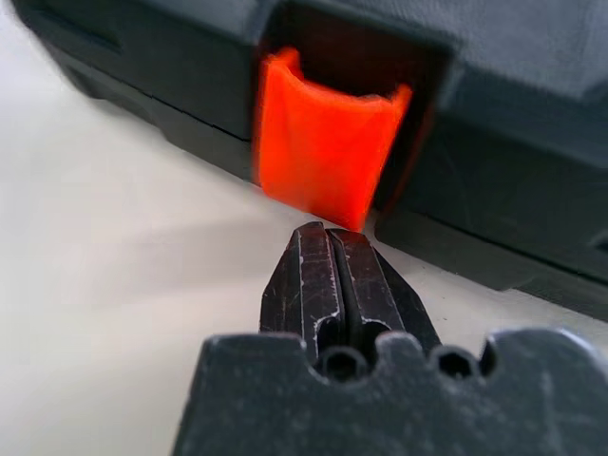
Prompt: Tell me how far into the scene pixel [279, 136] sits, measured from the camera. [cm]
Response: about 7.8 cm

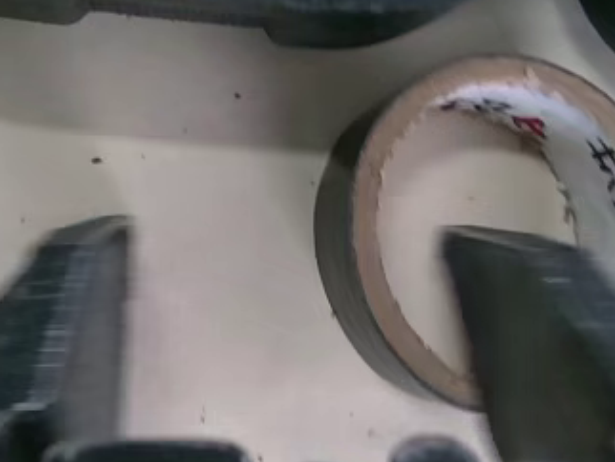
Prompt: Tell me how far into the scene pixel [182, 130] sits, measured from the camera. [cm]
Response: about 11.5 cm

